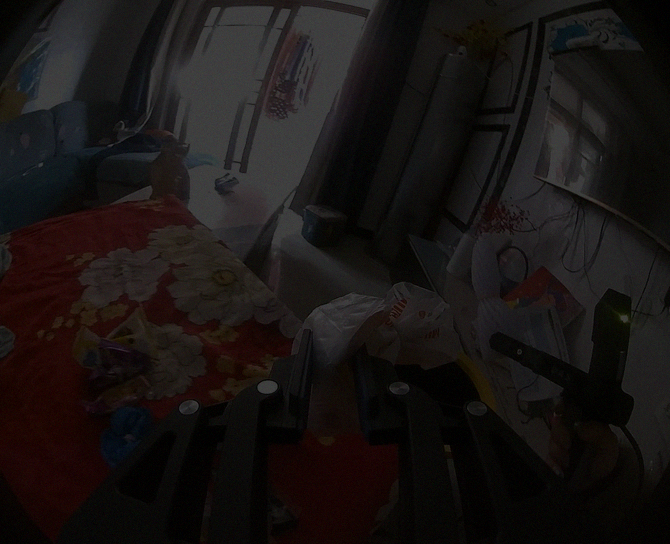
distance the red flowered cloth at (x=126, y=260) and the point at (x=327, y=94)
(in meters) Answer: 2.70
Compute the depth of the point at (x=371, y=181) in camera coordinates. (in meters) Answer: 2.05
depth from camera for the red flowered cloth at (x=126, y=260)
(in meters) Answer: 0.33
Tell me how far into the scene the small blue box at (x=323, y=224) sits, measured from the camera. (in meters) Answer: 1.86
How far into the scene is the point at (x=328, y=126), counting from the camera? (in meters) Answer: 1.78
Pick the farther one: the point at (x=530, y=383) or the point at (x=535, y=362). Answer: point at (x=530, y=383)
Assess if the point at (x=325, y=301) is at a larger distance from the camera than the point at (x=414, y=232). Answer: no
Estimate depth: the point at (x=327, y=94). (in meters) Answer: 2.24
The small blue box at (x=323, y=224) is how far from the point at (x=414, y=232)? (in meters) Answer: 0.71
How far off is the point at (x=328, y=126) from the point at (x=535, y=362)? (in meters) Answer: 2.05
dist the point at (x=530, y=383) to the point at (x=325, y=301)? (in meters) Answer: 1.09
